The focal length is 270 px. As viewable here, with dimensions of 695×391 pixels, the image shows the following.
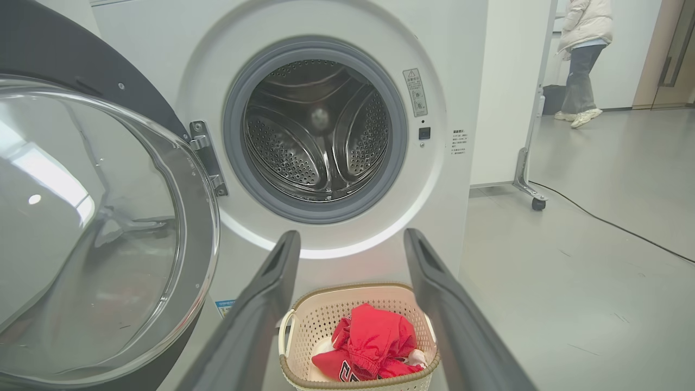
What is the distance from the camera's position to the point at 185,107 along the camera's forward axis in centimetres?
43.2

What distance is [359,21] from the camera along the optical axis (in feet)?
1.33

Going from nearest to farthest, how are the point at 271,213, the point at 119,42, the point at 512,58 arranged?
1. the point at 119,42
2. the point at 271,213
3. the point at 512,58

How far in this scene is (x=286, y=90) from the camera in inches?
18.51

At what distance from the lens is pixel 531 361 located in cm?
63.2

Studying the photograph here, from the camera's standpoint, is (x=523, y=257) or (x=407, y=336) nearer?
(x=407, y=336)

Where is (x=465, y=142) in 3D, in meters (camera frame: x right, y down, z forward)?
(0.216, -0.124, 0.491)

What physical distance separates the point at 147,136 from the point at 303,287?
41.6cm

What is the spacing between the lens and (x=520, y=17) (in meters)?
0.94

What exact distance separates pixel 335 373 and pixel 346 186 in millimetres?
347

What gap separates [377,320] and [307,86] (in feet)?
1.50

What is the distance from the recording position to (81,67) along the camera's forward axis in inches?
10.00

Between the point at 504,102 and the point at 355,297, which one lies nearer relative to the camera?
the point at 355,297

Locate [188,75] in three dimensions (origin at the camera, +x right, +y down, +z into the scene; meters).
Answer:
(-0.254, -0.211, 0.410)

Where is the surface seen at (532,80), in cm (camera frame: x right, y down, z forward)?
(74.1, -51.9, 104.6)

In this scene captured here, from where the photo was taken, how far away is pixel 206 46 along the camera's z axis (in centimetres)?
39.7

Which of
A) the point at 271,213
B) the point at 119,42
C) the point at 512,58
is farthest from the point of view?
the point at 512,58

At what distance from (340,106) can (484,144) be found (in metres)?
0.90

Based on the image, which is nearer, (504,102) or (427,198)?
(427,198)

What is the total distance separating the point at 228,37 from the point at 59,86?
0.24m

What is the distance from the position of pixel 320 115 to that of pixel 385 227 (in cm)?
26.4

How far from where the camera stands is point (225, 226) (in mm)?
532

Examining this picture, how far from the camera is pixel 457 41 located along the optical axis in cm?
41.9
